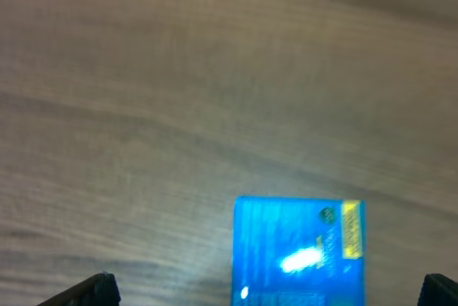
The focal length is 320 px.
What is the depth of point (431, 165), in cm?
24.2
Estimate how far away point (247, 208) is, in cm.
20.0
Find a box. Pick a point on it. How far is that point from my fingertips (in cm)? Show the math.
Where the fingertips would meet: pixel (263, 292), depth ≈ 9.5 cm
Box: pixel (298, 241), depth ≈ 19.4 cm
Ahead = object depth - fingertip depth = 19.4 - 9.5 = 9.9 cm
Right of the fingertips ≈ 2.1 cm
Down from the fingertips ≈ 0.6 cm
Straight-line distance = sqrt(ahead^2 + right^2 + down^2) = sqrt(9.9^2 + 2.1^2 + 0.6^2) = 10.1 cm
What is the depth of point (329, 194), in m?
0.233
